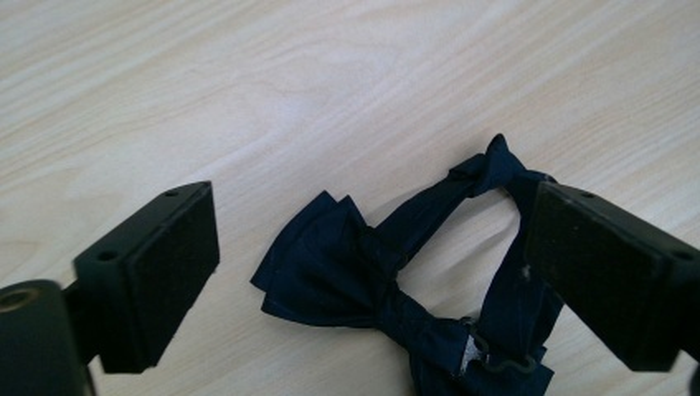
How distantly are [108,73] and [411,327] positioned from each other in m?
0.18

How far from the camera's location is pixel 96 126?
0.16 m

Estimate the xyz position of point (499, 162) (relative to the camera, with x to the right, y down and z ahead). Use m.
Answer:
(0.056, -0.014, 0.135)

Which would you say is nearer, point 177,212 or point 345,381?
point 177,212

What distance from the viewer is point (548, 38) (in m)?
0.16

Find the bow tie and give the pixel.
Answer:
(331, 269)

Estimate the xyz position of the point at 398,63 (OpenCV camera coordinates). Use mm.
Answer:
(22, -62, 164)

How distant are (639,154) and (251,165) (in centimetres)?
17.0

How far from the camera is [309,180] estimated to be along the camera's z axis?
0.516 feet

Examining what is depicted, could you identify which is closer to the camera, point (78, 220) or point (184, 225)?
point (184, 225)

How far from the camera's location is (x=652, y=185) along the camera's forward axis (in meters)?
0.15

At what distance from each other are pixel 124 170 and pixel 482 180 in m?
0.15

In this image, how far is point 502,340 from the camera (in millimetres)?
124

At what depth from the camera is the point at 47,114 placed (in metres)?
0.17

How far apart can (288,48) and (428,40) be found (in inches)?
2.56

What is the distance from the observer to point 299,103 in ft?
0.53

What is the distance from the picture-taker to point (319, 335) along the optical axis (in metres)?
0.15

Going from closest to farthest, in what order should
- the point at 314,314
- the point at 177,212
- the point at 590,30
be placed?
the point at 177,212, the point at 314,314, the point at 590,30
